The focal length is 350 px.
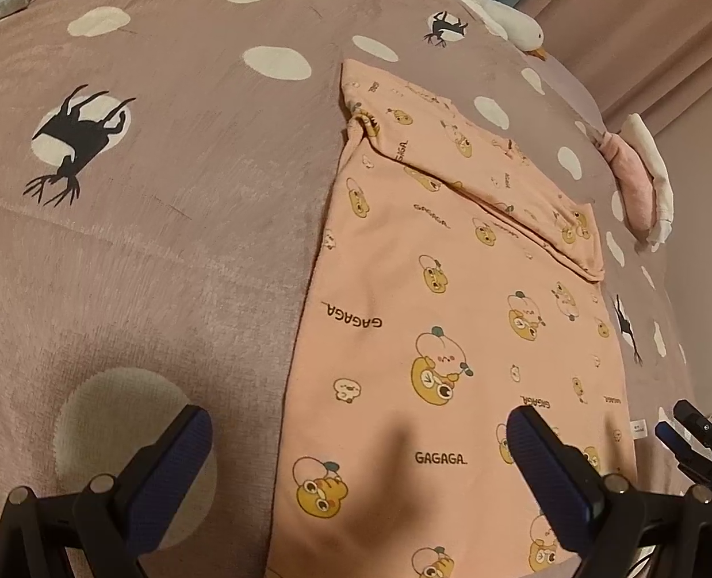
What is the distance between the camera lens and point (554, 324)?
0.870ft

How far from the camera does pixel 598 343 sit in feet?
0.963

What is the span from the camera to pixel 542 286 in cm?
27.9

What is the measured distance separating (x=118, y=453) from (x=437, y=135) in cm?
32.5

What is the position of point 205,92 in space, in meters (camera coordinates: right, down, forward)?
(-0.107, -0.140, 0.206)

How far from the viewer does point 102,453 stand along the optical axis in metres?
0.093

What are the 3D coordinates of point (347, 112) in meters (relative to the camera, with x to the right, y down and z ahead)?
(-0.008, -0.147, 0.269)

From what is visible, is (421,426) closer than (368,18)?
Yes

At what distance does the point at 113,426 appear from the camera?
0.100 m

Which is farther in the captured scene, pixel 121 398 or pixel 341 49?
pixel 341 49

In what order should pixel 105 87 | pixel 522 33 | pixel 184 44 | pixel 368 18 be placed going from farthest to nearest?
pixel 522 33
pixel 368 18
pixel 184 44
pixel 105 87

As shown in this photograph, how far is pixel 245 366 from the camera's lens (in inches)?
5.45

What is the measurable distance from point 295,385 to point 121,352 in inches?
2.91

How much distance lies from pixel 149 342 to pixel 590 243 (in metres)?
0.460

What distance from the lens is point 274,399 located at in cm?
13.8

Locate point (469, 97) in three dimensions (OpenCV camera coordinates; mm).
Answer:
(163, -283, 444)

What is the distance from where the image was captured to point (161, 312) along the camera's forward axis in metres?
0.130

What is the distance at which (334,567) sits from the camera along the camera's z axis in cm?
10.7

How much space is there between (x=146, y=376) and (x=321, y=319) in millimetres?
82

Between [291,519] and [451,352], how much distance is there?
123 mm

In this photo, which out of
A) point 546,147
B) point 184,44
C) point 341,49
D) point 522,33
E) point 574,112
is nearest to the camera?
point 184,44

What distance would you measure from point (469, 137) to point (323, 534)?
36.8 centimetres

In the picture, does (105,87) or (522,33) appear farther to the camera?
(522,33)
